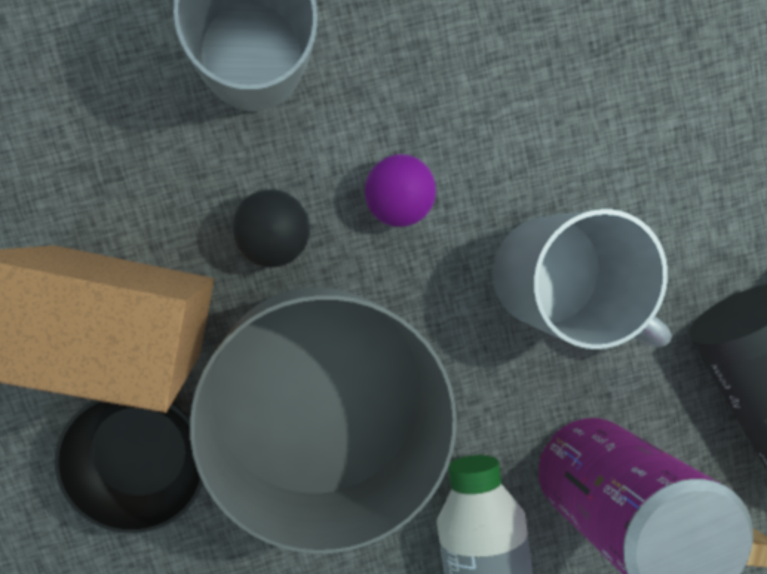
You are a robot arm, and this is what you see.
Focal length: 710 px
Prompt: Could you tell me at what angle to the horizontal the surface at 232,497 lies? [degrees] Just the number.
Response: 89

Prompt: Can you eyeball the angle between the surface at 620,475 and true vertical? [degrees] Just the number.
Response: 0

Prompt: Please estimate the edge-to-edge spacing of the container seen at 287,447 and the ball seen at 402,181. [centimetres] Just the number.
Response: 4

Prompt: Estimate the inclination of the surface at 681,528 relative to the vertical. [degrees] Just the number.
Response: 90

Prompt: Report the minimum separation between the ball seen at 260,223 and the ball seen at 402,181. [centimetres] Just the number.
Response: 3

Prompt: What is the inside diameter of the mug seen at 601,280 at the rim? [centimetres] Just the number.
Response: 7

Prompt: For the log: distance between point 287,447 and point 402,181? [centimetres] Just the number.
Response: 17

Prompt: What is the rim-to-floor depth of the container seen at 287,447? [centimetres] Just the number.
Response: 7

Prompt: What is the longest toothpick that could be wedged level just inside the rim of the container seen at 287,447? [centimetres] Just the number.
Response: 13

